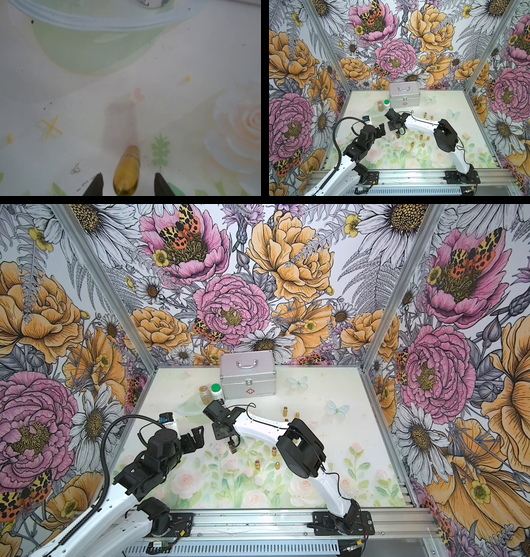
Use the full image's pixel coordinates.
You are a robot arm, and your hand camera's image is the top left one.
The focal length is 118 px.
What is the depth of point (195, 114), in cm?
13.7
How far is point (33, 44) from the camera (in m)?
0.167
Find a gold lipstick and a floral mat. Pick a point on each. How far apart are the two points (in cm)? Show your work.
Gold lipstick: pixel (128, 165), depth ≈ 8.8 cm
Floral mat: pixel (199, 64), depth ≈ 13.9 cm
Difference across the image ≈ 12.2 cm
Depth difference = 13.9 - 8.8 = 5.1 cm
Straight-line distance = sqrt(difference across the image^2 + depth difference^2) = sqrt(12.2^2 + 5.1^2) = 13.2 cm
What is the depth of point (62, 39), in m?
0.162
